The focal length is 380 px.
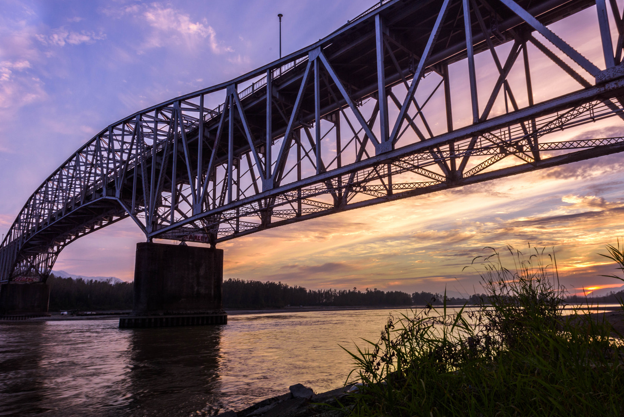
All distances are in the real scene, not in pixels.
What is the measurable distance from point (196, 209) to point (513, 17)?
2406 cm

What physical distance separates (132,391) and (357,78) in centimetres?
2239

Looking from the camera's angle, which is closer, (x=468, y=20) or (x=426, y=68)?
(x=468, y=20)

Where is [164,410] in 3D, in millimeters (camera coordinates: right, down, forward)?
(-3371, 4585, 8370)

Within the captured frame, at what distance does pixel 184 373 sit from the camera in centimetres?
1294

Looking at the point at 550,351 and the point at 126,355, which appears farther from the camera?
the point at 126,355

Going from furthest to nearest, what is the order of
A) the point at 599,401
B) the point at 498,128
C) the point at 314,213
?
the point at 314,213 → the point at 498,128 → the point at 599,401

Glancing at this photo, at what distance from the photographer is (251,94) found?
94.2ft

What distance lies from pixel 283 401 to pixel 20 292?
3256 inches

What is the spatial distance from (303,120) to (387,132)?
1111 centimetres

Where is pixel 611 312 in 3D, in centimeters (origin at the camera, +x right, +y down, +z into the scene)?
(588, 204, 741)

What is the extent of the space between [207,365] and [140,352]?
6226 mm

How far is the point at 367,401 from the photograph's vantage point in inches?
137

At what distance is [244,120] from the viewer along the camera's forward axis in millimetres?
26548

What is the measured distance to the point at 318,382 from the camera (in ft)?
35.6

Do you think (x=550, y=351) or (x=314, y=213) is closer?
(x=550, y=351)

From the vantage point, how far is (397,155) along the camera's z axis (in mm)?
17772

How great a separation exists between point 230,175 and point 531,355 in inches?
999

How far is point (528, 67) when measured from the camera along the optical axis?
19535 millimetres

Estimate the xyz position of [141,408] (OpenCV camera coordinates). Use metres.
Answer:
(-3.99, 4.67, 8.57)

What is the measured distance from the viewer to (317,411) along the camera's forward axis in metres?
4.88

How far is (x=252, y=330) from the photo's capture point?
3323 centimetres

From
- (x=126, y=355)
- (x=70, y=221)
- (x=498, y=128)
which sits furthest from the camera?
(x=70, y=221)
